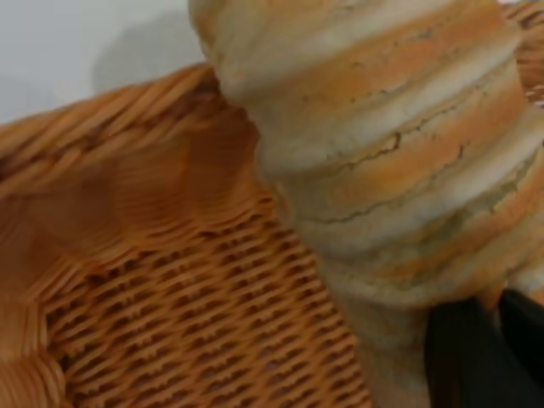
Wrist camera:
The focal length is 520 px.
The camera depth at point 70,51 is 6.9in.
In this image, the depth of point 32,63 is roughly 6.7in.
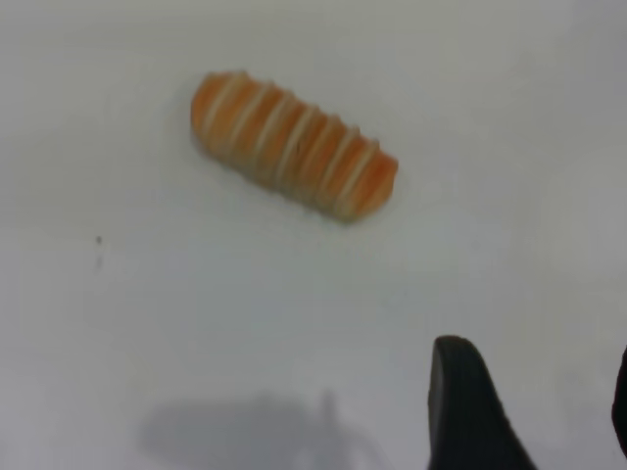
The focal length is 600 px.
The camera depth at the bread near 294,146 is 14.0in.
In this image, the depth of point 513,156 is roughly 16.4in.
